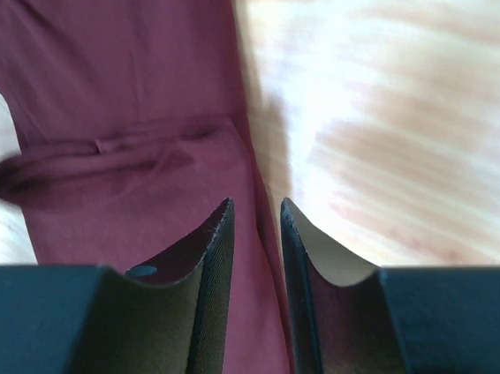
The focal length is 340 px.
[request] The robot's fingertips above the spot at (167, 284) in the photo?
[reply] Yes.
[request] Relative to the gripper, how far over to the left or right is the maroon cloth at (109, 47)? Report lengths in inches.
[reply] 3.8 in to the left, roughly.
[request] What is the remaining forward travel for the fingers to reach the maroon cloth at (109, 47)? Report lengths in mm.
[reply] 117 mm along the approach axis.
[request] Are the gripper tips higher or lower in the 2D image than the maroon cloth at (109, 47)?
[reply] In the 2D image, the gripper tips appear lower than the maroon cloth at (109, 47).
